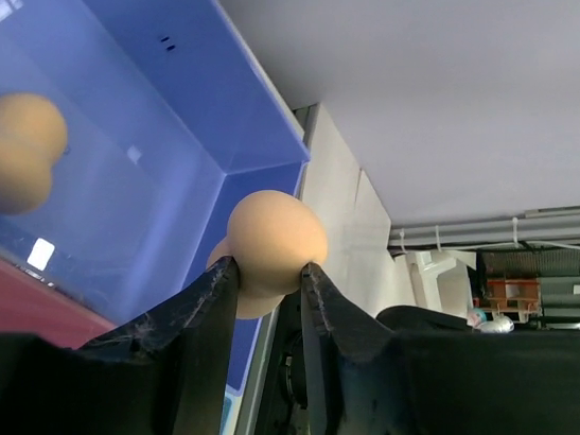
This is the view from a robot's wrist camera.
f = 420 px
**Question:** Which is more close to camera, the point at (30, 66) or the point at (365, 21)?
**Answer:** point at (30, 66)

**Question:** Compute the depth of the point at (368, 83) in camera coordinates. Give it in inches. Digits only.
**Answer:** 18.0

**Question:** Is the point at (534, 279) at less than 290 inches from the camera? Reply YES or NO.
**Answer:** YES.

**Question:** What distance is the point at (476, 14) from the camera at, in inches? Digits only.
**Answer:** 14.6

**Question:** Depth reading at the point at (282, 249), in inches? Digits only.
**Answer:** 5.5

